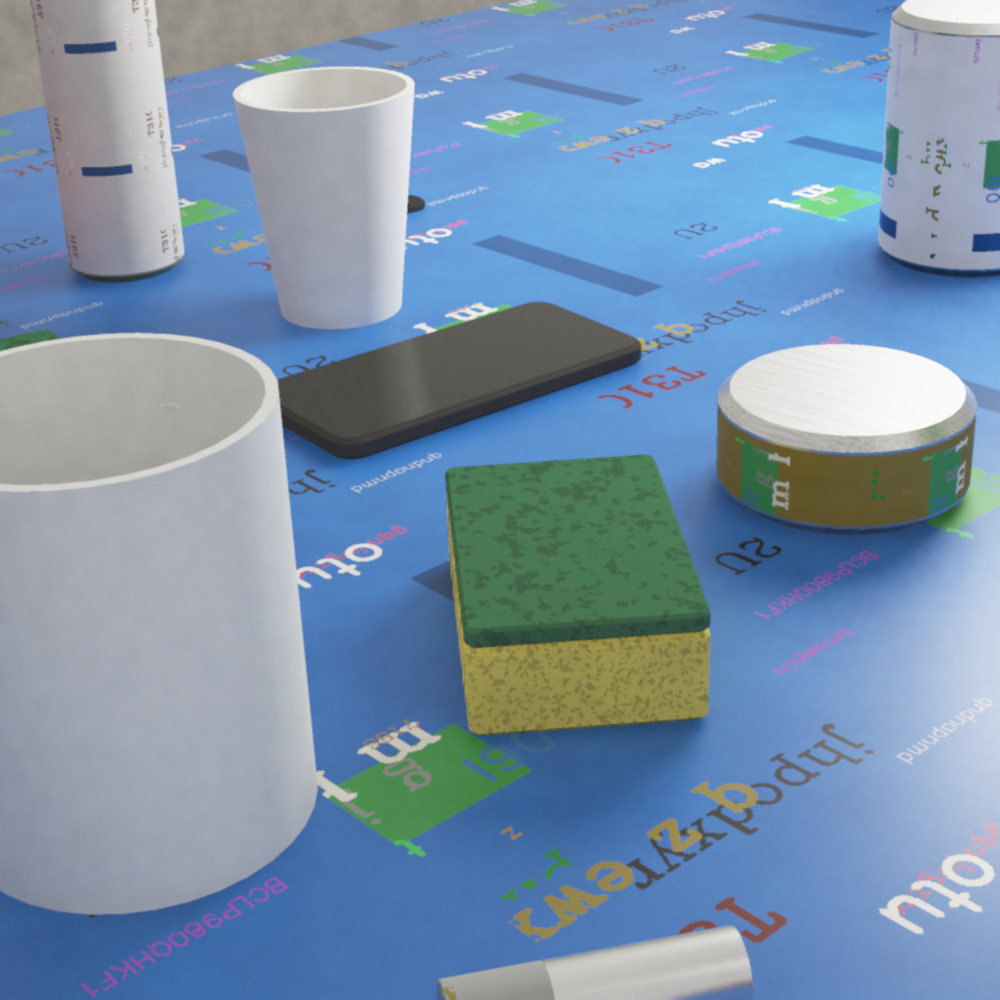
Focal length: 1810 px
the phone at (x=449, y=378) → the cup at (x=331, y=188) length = 0.101 m
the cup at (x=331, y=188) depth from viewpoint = 0.731 m
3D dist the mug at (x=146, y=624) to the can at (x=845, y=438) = 0.257 m
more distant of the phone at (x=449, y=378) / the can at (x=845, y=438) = The phone
